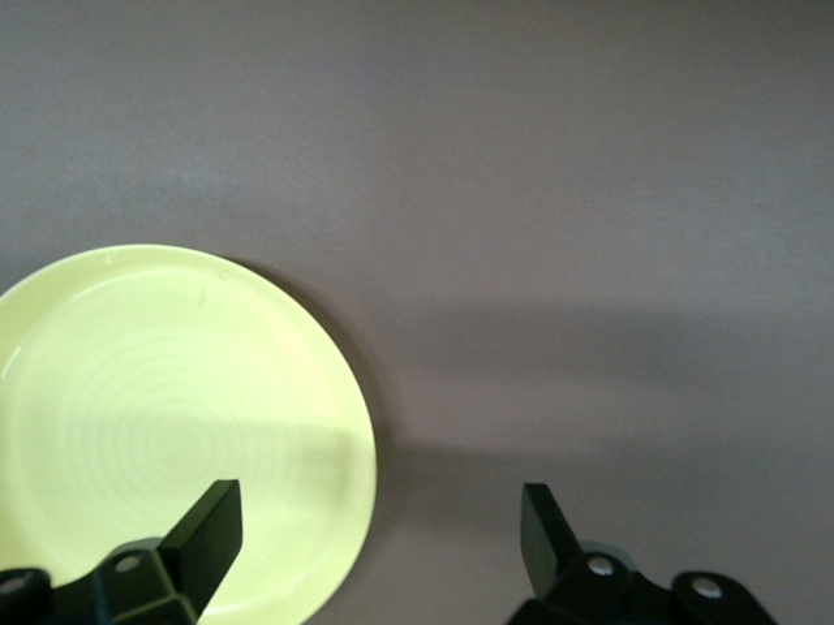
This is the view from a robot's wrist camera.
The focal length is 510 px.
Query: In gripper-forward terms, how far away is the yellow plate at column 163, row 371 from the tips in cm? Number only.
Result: 5.9
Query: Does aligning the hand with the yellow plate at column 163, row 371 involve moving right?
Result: No.
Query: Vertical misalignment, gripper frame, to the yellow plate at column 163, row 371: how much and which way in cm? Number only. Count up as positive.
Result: 2.8
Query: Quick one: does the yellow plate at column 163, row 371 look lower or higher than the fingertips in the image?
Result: Higher.
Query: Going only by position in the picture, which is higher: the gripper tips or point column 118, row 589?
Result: The gripper tips.
